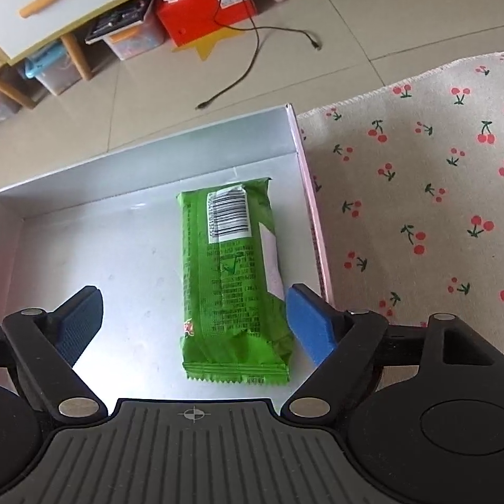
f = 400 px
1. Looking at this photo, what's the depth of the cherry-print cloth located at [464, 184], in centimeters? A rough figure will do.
19 centimeters
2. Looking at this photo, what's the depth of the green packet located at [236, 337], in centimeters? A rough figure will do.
17 centimeters
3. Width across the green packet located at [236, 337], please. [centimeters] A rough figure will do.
5 centimeters
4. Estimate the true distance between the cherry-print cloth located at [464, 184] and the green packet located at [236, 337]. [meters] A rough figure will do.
0.16 meters
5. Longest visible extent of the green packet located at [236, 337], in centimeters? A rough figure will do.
10 centimeters
